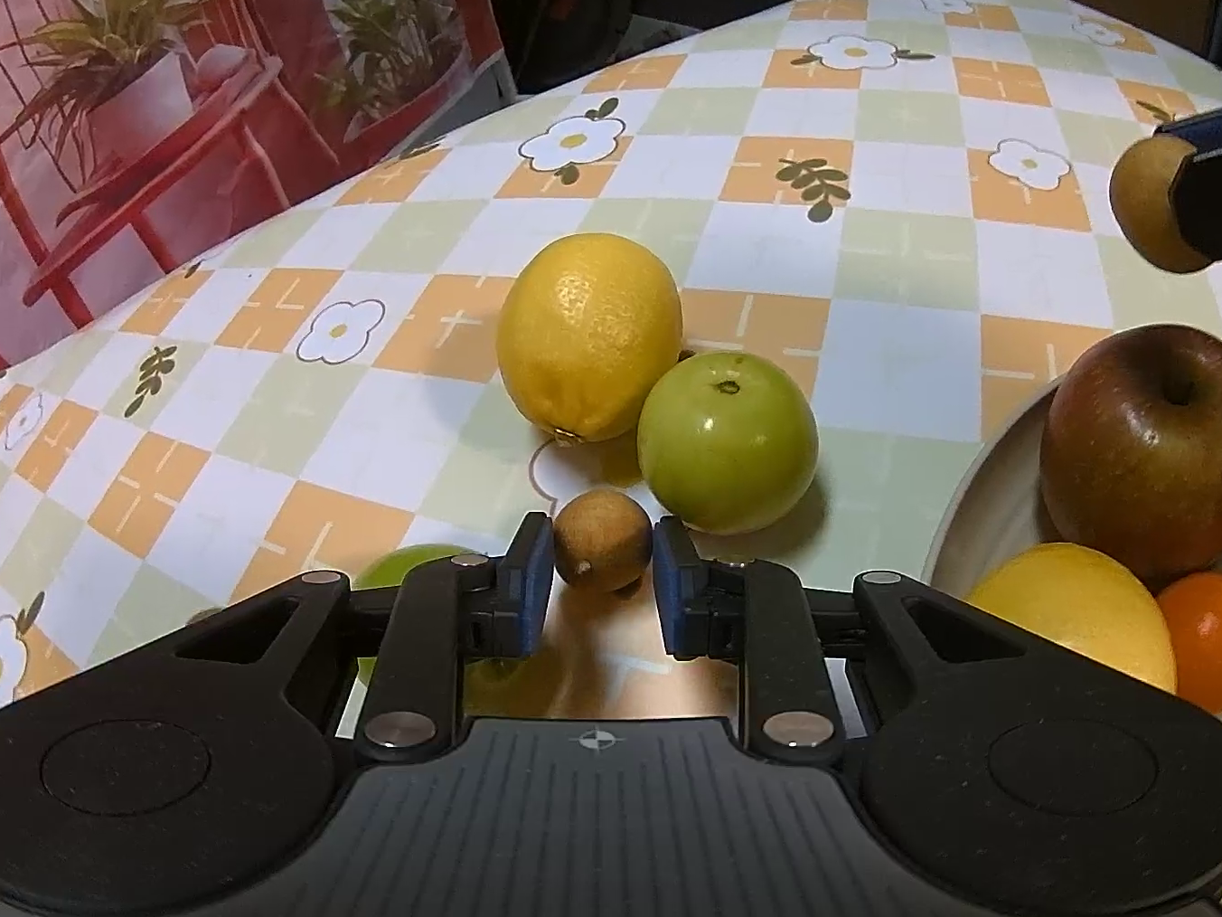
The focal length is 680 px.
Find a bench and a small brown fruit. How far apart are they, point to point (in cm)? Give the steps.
Bench: at (882, 266), depth ≈ 23.4 cm
Small brown fruit: at (601, 541), depth ≈ 15.7 cm
Difference in the image plane ≈ 13.1 cm
Depth difference = 23.4 - 15.7 = 7.7 cm
Total distance = √(difference in the image plane² + depth difference²) = √(13.1² + 7.7²) = 15.2 cm
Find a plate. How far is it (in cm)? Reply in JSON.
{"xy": [987, 473], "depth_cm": 14.5}
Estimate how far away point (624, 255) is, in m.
0.194
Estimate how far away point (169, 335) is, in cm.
31.4
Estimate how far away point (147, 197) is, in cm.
63.2
